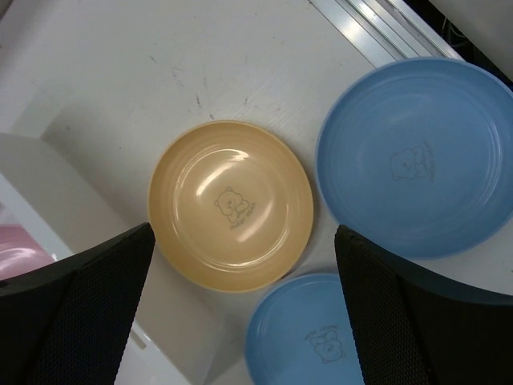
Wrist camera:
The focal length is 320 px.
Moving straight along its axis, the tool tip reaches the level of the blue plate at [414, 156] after 16 centimetres.
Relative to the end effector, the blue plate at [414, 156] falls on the right.
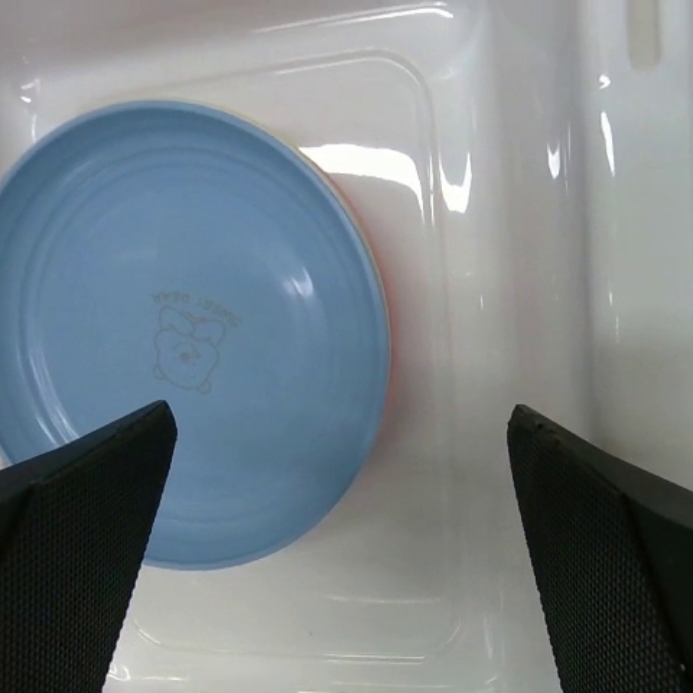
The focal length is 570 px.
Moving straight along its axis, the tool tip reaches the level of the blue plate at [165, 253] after 10 centimetres.
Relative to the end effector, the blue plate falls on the left.
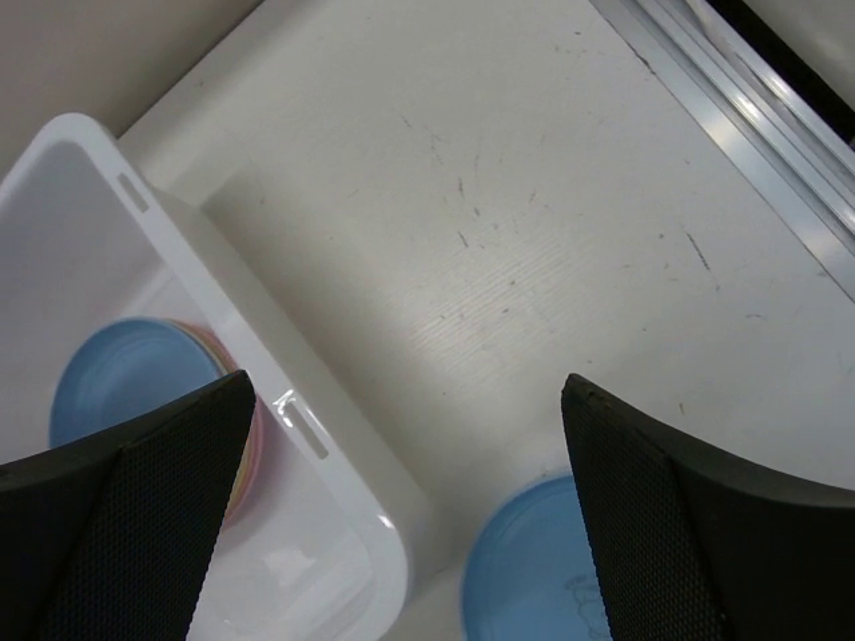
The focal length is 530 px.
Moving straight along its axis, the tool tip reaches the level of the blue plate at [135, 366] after 18 centimetres.
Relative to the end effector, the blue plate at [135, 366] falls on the left.
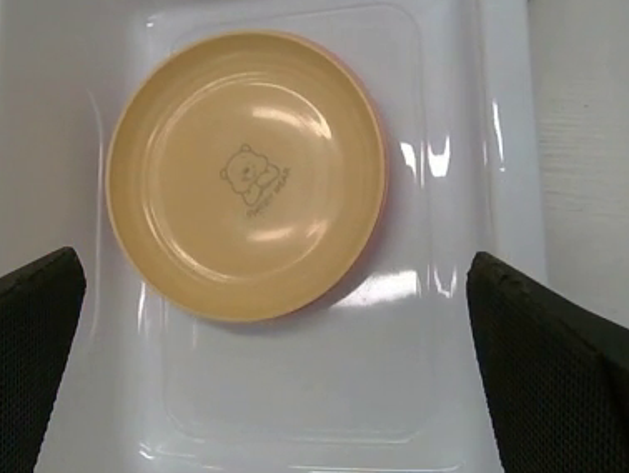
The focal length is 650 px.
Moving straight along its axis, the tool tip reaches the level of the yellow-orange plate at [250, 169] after 22 centimetres.
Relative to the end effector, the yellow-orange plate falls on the left.
